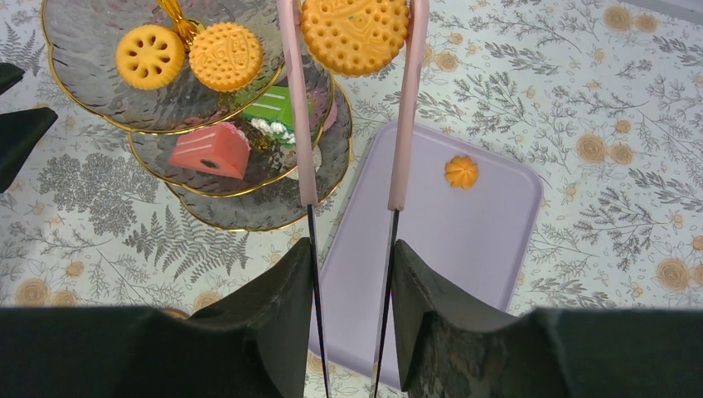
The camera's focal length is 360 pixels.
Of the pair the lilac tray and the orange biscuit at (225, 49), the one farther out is the lilac tray.
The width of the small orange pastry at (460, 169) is 4.1 cm.
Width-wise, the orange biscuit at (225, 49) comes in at 4.7 cm.
